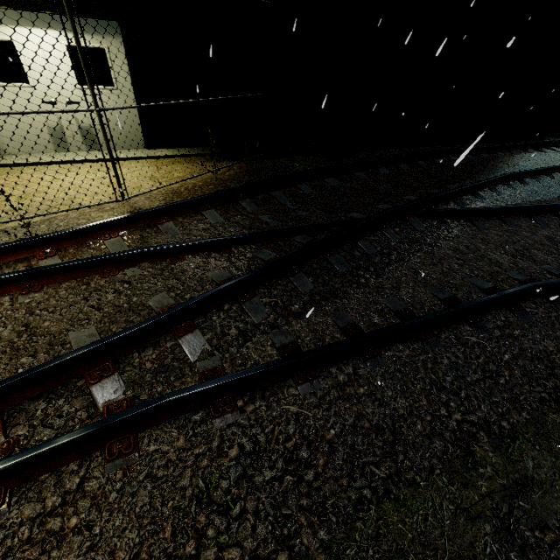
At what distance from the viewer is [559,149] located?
1160cm

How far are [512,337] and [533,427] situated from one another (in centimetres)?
100

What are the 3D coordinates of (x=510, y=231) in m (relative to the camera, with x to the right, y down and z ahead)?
(4.34, -0.91, 5.27)

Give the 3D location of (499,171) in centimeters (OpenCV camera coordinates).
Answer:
(633, -312, 809)

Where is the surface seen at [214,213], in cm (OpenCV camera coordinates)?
(-107, -108, 460)

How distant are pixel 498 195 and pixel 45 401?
28.6 feet

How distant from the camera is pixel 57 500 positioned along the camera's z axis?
1.75 m

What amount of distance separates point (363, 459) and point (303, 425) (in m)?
0.51

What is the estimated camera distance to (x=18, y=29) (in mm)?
5316

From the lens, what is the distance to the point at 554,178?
8148mm

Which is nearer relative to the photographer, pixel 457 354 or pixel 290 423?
pixel 290 423

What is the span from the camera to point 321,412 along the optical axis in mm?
2348

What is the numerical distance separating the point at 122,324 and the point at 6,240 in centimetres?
253

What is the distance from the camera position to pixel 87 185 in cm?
563

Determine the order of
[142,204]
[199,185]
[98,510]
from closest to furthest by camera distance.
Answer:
[98,510]
[142,204]
[199,185]

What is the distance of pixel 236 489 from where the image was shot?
192cm

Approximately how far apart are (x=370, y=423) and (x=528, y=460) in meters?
1.35

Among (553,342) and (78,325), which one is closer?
(78,325)

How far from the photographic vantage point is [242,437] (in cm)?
214

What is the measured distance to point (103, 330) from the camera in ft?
8.98

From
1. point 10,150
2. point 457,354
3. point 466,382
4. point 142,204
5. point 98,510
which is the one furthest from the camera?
point 10,150

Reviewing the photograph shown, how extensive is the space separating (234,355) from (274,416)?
0.68 metres
